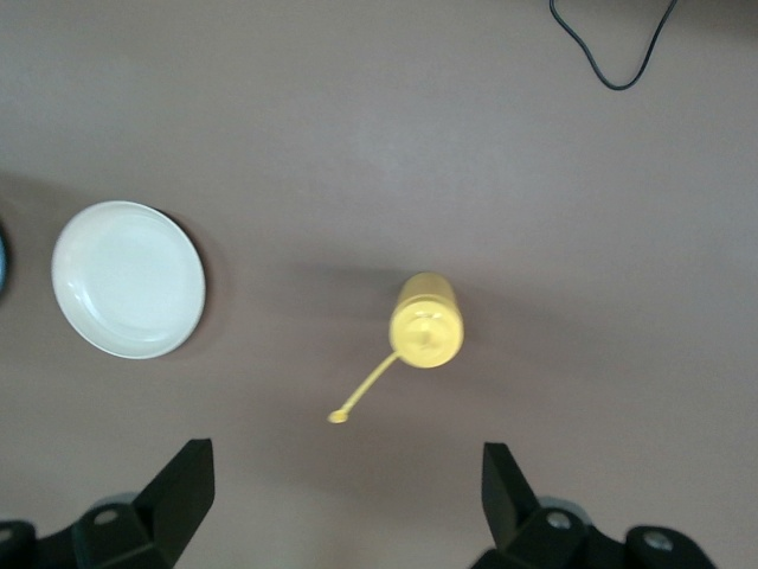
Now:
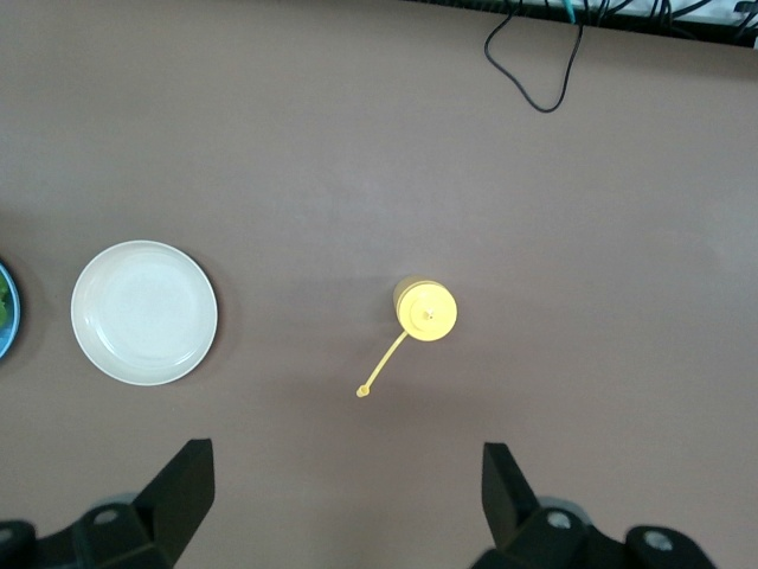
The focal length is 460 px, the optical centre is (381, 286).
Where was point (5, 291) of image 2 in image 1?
out of view
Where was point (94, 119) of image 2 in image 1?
[84, 55]
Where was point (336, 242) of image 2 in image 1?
[343, 225]
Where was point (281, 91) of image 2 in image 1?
[294, 39]
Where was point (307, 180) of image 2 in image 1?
[316, 149]
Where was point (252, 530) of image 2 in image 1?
[228, 516]
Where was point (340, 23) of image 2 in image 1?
out of view
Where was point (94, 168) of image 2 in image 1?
[83, 114]
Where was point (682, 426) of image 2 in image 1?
[722, 483]
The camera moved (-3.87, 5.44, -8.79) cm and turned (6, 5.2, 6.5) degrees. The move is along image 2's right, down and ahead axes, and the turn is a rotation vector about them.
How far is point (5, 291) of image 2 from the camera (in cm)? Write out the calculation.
Same point in image 1: out of view, so can't triangulate
Estimated depth ≈ 61.6 cm
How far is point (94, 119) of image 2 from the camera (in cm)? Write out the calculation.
Same point in image 1: (84, 55)
Lens distortion: small
Corrected for the turn = (84, 55) rotated by (-6, -5.2, -6.5) degrees = (13, 137)
Parallax in x = 13 - 94 = -81 px
Pixels from centre = 13 - 381 = -368 px
Depth = (focal length × move right - pixels from centre × move ahead) / parallax = (460 × (-3.87) - (-368) × (-8.79)) / (-81) = (-1780.2 - 3234.72) / (-81) = -5014.92 / (-81) = 61.9 cm
